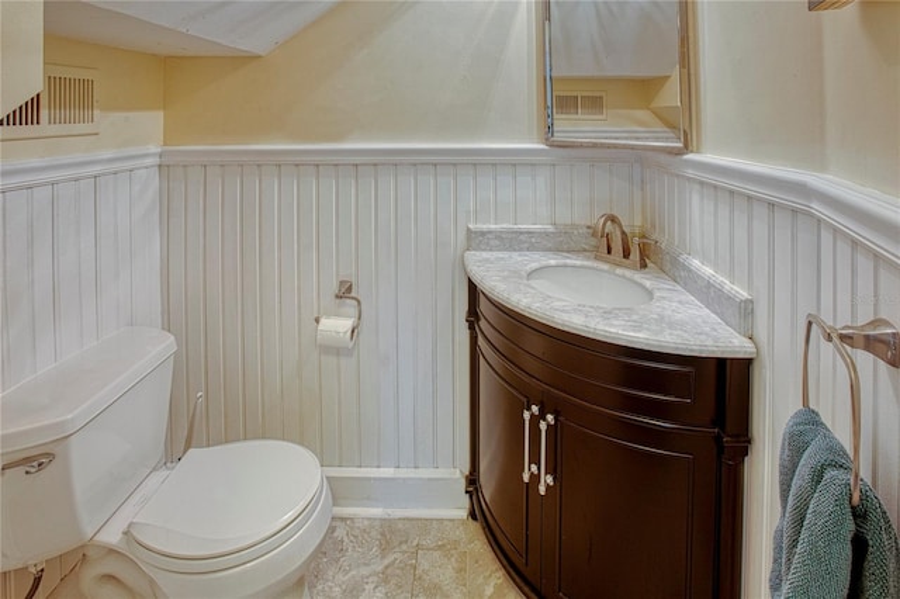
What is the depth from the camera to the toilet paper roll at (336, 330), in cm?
202.0
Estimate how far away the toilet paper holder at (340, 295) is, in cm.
212.3
